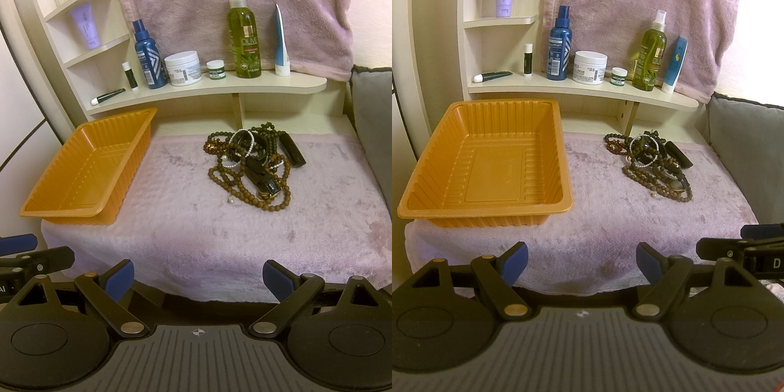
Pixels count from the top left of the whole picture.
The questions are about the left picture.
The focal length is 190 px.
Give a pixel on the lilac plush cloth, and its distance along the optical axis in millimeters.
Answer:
(183, 216), 279 millimeters

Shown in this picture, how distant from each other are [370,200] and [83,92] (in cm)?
57.7

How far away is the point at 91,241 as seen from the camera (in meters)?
0.280

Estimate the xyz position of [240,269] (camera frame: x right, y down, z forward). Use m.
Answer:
(0.052, 0.086, 0.223)

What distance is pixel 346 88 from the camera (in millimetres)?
289

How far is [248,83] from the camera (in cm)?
30.2

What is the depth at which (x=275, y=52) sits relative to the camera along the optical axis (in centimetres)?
28.8

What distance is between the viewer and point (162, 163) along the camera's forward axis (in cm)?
35.8

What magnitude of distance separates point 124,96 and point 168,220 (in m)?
0.292

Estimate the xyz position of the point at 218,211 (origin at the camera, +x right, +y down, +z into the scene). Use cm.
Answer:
(3.0, 2.0, 27.1)

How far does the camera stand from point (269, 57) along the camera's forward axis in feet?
0.982

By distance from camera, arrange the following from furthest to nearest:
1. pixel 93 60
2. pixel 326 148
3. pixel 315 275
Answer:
pixel 93 60 → pixel 326 148 → pixel 315 275

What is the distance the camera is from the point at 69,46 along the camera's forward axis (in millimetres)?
299

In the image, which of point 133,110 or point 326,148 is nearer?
point 326,148

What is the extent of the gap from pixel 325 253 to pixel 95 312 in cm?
23.0

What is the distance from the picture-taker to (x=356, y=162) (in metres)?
0.253

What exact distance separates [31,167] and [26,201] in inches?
10.51

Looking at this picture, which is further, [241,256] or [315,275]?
[241,256]
